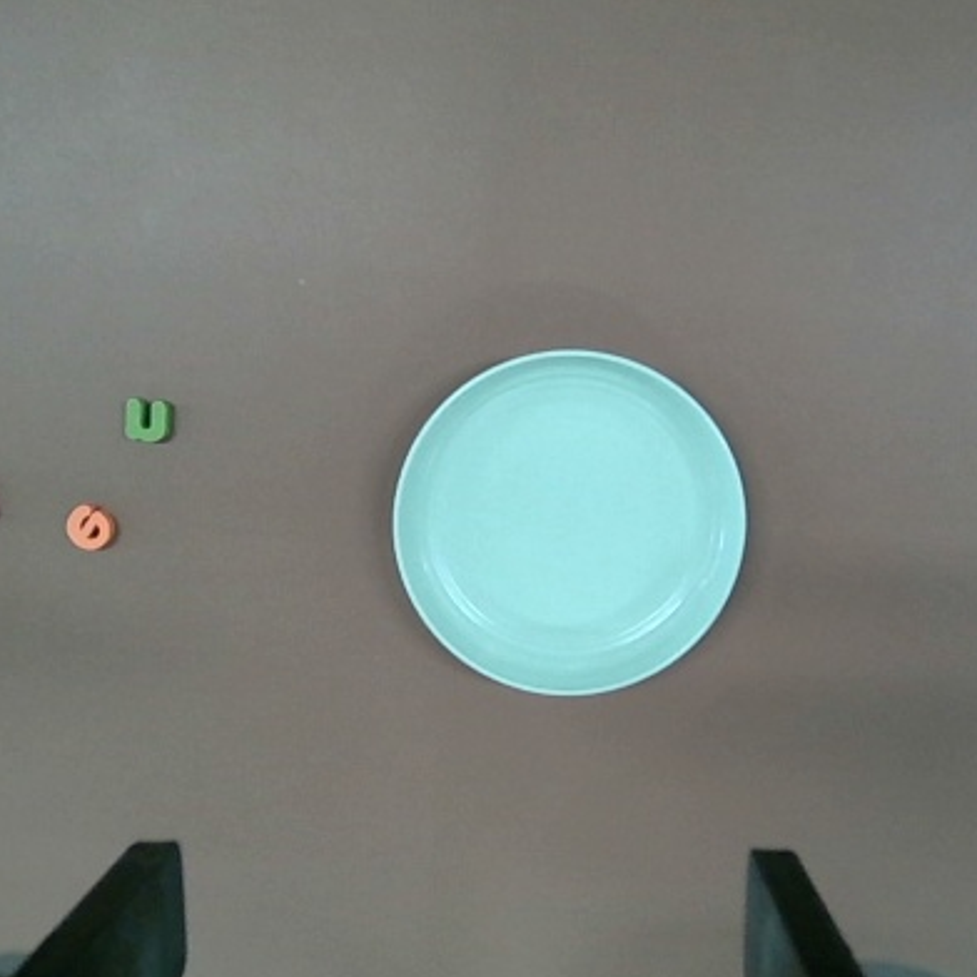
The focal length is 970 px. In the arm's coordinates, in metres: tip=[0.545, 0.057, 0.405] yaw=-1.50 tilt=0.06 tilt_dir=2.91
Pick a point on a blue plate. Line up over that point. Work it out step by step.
Blue plate: pixel (571, 504)
Where the gripper would land: (524, 502)
Offset right in the image ≈ 0.027 m
Offset up in the image ≈ -0.002 m
Image right, in the arm's axes = (cos(yaw), sin(yaw)) = (cos(-1.50), sin(-1.50)) = (0.071, -0.997)
Image up, in the arm's axes = (-sin(yaw), cos(yaw)) = (0.997, 0.071)
Move = offset right × image right + offset up × image up = 0.027 × (0.071, -0.997) + (-0.002) × (0.997, 0.071) = (0.000, -0.027) m
Goal = tip + move = (0.545, 0.057) + (0.000, -0.027) = (0.545, 0.030) m
Length of the move = √(0.000² + (-0.027)²) = 0.027 m
Lined up before moving (within 0.02 m)? 0.027 ≥ 0.02, so no
